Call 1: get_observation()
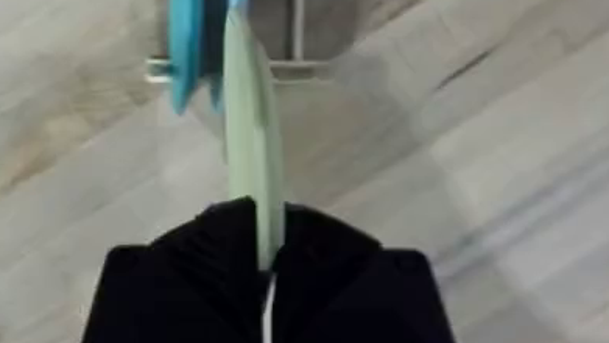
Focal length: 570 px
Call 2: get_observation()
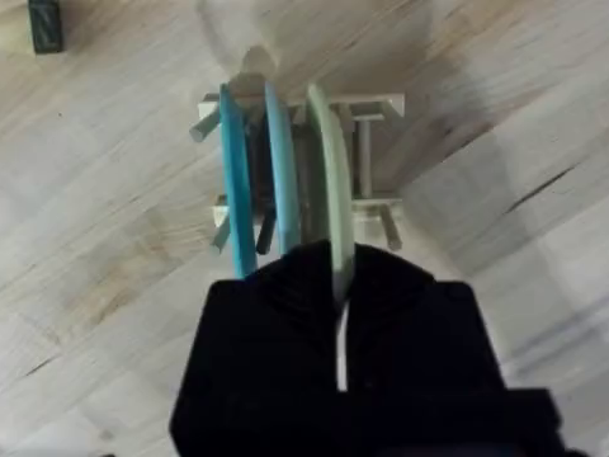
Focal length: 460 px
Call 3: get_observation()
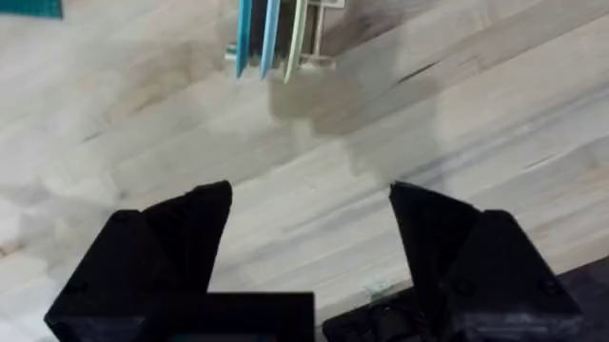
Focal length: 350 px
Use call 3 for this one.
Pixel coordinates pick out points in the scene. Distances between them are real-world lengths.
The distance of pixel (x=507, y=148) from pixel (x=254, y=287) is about 39 cm.
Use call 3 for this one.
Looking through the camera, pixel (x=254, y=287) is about 50 cm away.
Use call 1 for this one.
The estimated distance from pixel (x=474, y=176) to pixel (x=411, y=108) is 7 cm.
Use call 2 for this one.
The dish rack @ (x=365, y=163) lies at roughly 30 cm from the camera.
